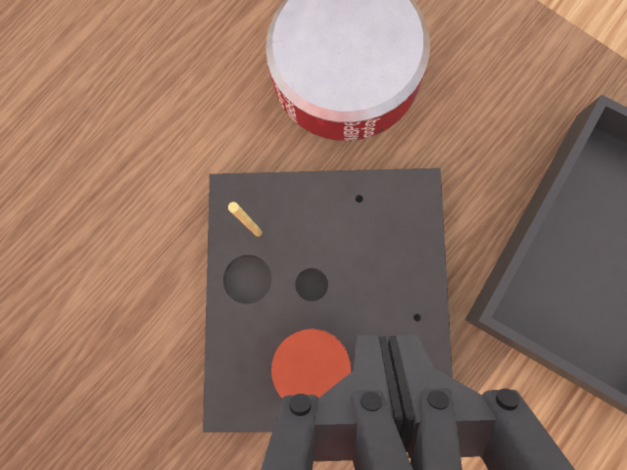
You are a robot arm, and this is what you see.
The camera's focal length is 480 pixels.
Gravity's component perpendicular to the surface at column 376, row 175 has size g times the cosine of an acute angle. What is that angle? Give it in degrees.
1
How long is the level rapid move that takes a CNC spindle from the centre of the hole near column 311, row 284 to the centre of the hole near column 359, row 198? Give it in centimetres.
5
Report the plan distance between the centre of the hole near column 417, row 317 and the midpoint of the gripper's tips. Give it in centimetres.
3
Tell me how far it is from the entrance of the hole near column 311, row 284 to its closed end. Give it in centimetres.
1
